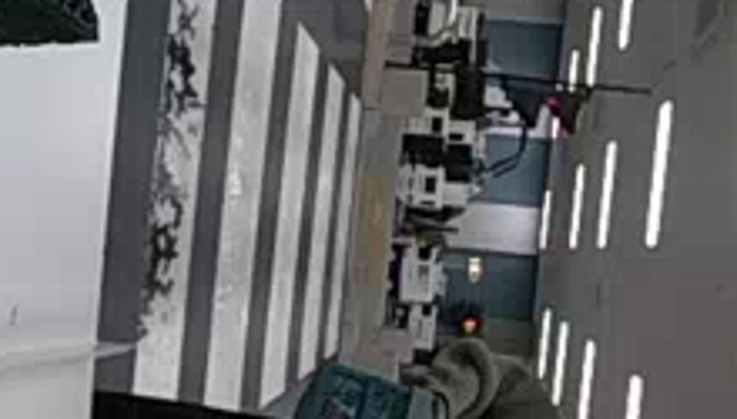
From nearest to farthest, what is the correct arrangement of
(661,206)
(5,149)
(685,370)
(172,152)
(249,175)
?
(5,149)
(172,152)
(249,175)
(685,370)
(661,206)

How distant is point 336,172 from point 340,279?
108.0cm

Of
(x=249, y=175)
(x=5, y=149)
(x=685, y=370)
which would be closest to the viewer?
(x=5, y=149)

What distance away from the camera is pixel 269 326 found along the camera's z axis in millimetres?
4239

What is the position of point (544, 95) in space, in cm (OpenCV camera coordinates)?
(158.2, -101.7, 661.3)

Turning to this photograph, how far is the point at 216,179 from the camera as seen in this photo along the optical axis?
315.4 centimetres

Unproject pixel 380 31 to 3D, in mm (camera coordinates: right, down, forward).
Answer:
(107, -1605, 6718)

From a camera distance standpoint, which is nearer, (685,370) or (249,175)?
(249,175)

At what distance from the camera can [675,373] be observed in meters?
5.28

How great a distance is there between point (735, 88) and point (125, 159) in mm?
4075

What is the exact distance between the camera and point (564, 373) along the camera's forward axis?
34.228 feet

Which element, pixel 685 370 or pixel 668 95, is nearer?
pixel 685 370

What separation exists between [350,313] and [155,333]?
4.33m

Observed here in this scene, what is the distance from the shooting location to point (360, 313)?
713.4 centimetres

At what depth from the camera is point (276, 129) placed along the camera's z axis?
3974mm

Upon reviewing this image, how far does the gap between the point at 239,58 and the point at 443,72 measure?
599.4 cm

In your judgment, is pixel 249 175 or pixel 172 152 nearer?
pixel 172 152

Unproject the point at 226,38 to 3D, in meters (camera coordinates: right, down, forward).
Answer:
(-0.604, -0.721, 3.133)

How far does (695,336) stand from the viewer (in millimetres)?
4932

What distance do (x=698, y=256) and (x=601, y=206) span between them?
3804 mm

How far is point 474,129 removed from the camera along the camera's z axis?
34.089 ft

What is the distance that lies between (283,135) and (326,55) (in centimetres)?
111.7

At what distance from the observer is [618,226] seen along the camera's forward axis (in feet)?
26.48
